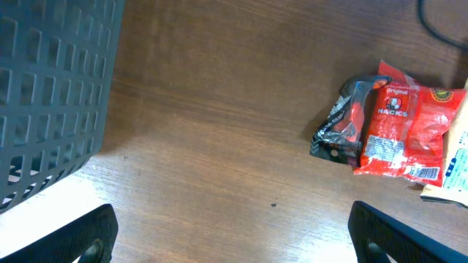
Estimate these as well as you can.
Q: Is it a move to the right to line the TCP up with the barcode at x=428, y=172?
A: yes
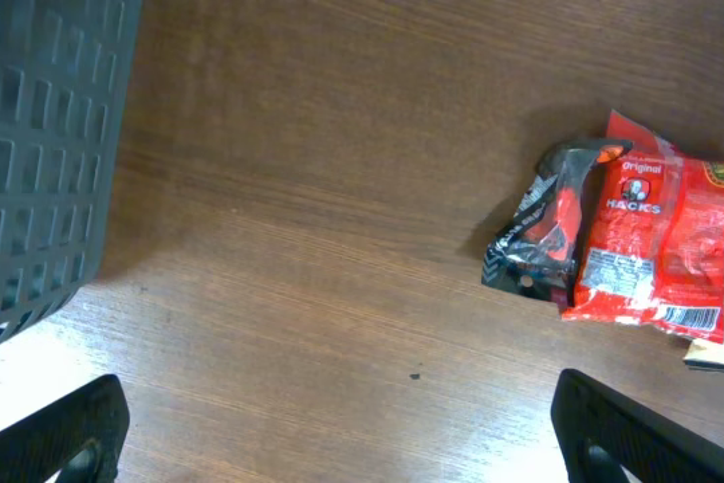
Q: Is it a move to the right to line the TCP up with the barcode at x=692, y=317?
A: yes
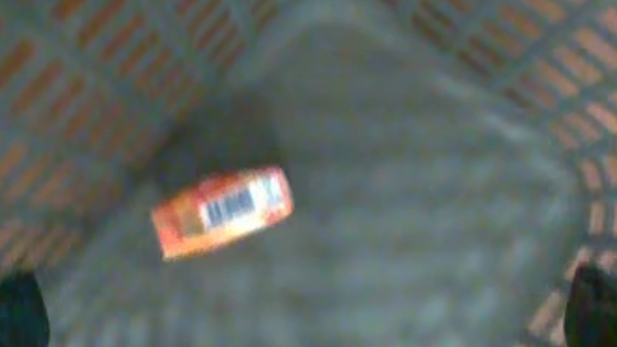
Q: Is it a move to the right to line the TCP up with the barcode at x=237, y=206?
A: no
